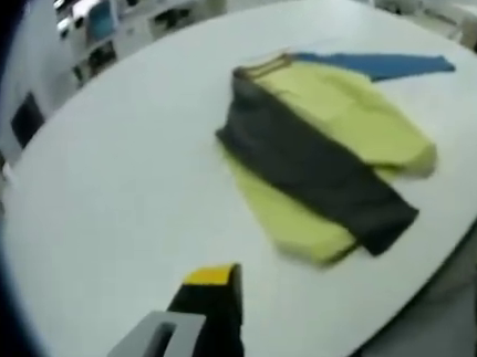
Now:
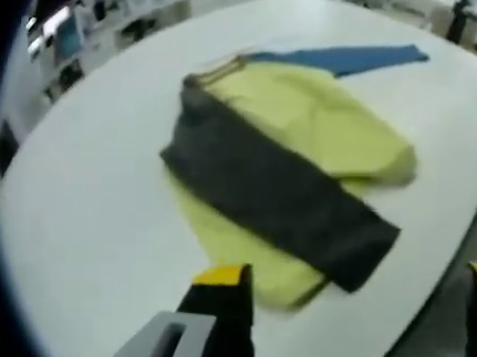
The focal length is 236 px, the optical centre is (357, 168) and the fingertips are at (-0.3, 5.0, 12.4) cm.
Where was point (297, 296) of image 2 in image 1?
[332, 254]
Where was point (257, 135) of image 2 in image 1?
[304, 126]
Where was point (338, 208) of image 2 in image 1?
[370, 189]
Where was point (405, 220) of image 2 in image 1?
[423, 204]
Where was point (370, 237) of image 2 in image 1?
[393, 214]
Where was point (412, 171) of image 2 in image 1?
[433, 166]
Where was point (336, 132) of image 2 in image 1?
[372, 128]
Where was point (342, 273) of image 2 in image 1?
[369, 240]
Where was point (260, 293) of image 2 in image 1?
[300, 250]
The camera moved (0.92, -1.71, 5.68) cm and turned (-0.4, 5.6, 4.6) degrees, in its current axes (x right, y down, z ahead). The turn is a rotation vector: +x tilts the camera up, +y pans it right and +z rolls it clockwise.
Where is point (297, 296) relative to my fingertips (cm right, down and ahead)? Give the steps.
Same point in image 1: (332, 254)
Lens distortion: too large to triangulate
Estimated depth ≈ 17.0 cm
Right of the camera ≈ -5.0 cm
Down from the camera ≈ 10.7 cm
Offset = (right, down, depth) - fingertips = (-5.0, 10.7, 17.0) - (-0.3, 5.0, 12.4) = (-4.7, 5.7, 4.6) cm
Between the fingers? no
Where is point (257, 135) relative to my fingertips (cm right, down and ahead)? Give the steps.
Same point in image 1: (304, 126)
Lens distortion: too large to triangulate
Estimated depth ≈ 28.2 cm
Right of the camera ≈ -12.8 cm
Down from the camera ≈ -4.2 cm
Offset = (right, down, depth) - fingertips = (-12.8, -4.2, 28.2) - (-0.3, 5.0, 12.4) = (-12.5, -9.2, 15.8) cm
Between the fingers? no
